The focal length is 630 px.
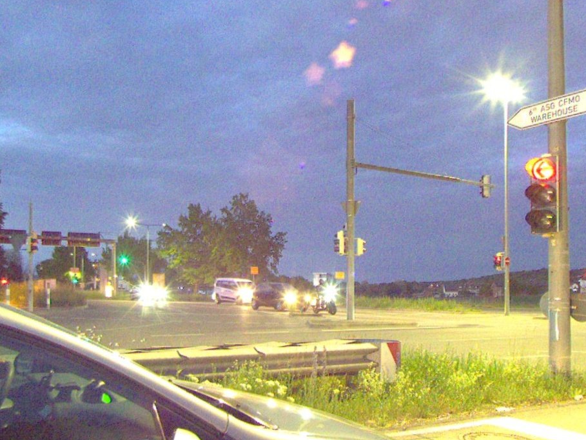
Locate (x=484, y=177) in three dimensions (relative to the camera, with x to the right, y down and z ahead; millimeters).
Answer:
(8488, -1735, 29601)

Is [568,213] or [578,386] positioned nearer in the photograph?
[578,386]

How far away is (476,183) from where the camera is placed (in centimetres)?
2873

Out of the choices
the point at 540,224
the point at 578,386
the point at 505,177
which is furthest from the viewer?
the point at 505,177

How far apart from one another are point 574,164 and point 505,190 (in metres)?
24.9

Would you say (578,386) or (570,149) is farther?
(570,149)

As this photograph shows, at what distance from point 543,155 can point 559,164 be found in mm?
309

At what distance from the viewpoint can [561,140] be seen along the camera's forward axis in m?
10.1

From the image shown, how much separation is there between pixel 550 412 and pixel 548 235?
123 inches

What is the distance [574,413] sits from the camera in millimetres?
7570

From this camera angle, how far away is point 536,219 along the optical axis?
9.94 metres

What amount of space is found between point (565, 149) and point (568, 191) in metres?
0.62

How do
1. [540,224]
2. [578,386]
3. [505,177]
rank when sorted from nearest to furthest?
[578,386] < [540,224] < [505,177]

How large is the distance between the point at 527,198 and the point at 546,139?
3.32ft

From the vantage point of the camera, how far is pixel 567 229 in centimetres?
1012

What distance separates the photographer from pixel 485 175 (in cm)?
2985

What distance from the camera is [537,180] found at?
10.1m

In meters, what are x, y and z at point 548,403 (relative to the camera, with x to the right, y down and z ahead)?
(3.25, 2.28, 8.23)

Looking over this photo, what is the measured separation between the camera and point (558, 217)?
10030 millimetres

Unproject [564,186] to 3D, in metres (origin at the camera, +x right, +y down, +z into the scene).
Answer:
(4.10, -0.44, 10.13)

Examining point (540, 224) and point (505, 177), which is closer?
point (540, 224)

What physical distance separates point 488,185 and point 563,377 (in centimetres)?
2049

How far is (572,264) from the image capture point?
9.90 m
